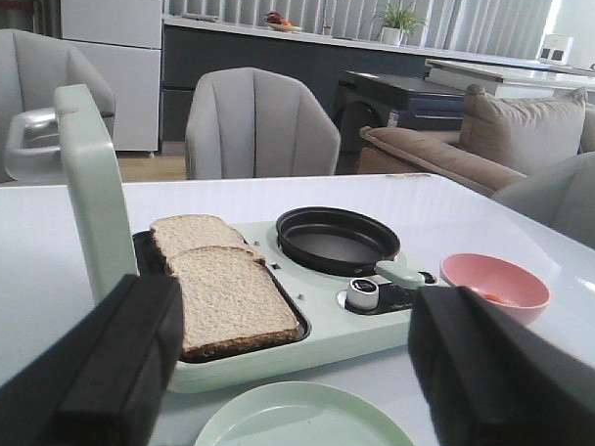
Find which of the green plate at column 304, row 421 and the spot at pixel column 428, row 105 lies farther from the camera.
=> The spot at pixel column 428, row 105
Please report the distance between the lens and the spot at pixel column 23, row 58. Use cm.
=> 153.2cm
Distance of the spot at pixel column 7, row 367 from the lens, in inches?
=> 17.8in
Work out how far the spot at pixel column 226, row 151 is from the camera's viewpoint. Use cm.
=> 145.5cm
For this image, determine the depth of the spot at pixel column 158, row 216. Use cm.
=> 78.3cm
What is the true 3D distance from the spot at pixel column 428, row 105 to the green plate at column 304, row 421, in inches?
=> 83.6in
